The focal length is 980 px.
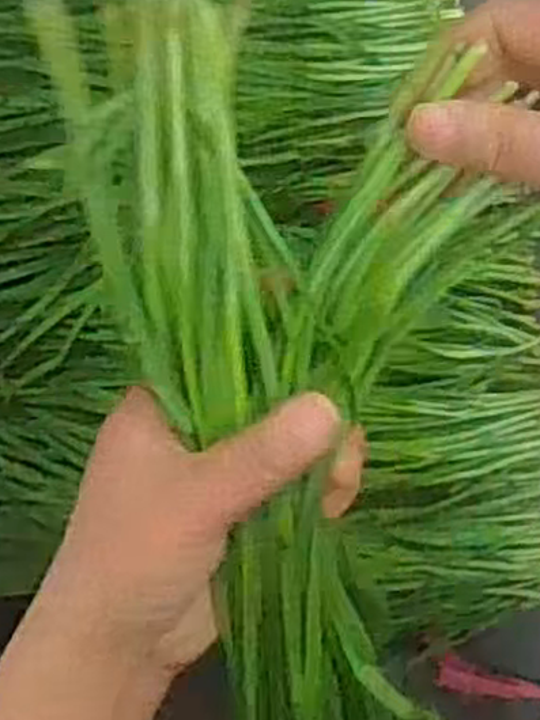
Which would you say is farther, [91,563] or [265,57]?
[265,57]

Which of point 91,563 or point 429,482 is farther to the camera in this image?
point 429,482

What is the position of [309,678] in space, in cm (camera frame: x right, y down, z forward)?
(1.4, 10.1, 34.3)

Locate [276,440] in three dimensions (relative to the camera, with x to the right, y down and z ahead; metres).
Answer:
(0.003, 0.023, 0.302)

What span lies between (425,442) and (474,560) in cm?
8.6

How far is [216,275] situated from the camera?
28.9 cm

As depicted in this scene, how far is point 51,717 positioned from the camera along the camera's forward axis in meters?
0.32

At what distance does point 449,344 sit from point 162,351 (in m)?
0.42

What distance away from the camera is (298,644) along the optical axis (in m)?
0.34

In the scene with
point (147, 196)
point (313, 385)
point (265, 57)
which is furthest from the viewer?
point (265, 57)

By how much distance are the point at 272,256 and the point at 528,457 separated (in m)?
0.47

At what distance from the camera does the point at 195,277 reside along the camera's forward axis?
0.29 meters

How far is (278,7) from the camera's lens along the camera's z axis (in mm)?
674

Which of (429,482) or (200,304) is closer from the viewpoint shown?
(200,304)

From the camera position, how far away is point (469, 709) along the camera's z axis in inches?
32.26

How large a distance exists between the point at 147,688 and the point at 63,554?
0.165 ft

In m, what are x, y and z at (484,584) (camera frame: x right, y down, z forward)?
(0.149, 0.152, 0.697)

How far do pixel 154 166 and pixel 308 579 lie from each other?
14.4 cm

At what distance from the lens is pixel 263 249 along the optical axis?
0.941 feet

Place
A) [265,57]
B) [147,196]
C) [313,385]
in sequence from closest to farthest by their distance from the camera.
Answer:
1. [147,196]
2. [313,385]
3. [265,57]

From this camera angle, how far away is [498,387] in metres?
0.72

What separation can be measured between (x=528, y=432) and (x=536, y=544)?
0.08m

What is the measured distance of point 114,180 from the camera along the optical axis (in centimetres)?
29.2
